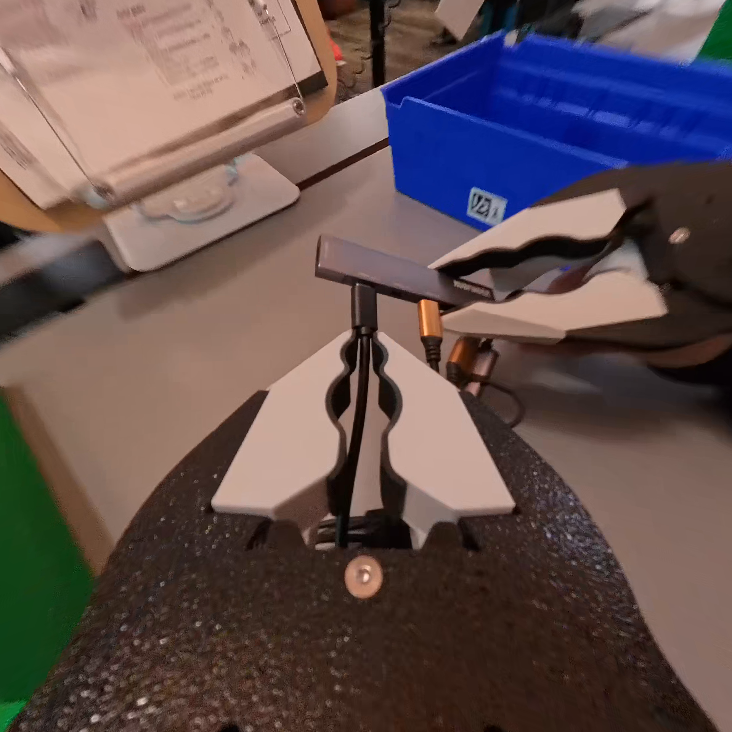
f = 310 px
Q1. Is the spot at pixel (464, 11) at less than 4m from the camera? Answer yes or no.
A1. yes

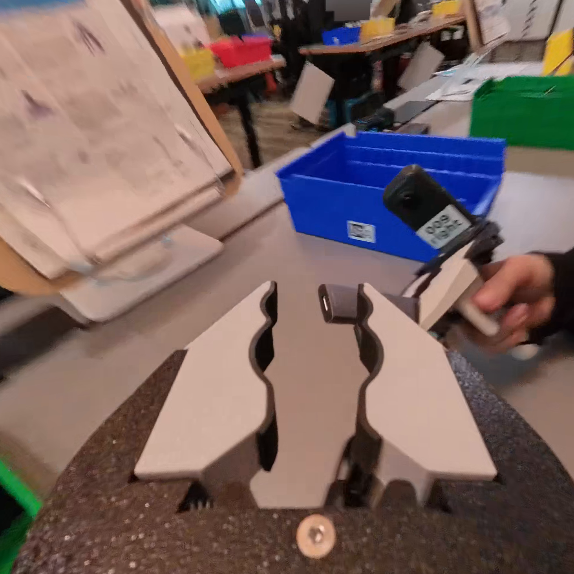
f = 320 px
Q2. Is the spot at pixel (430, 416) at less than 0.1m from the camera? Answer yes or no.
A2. yes

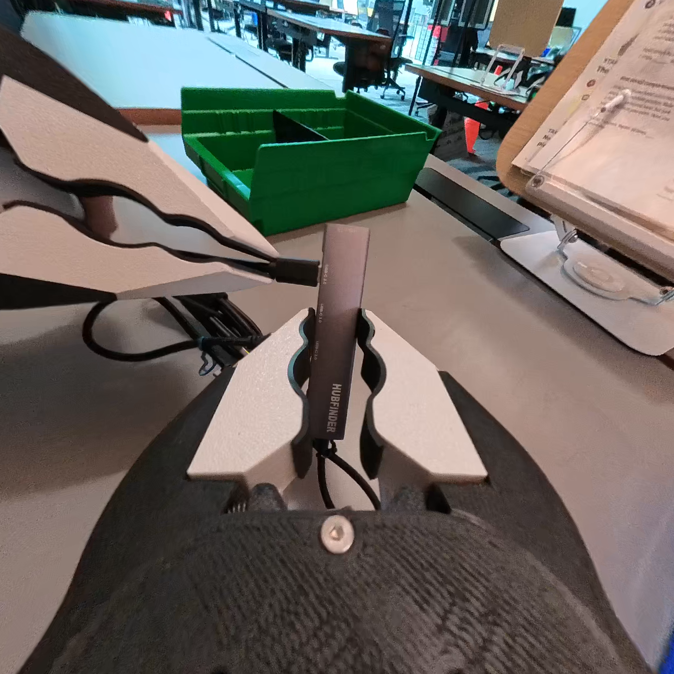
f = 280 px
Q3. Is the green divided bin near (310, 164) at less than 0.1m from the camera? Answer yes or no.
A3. no

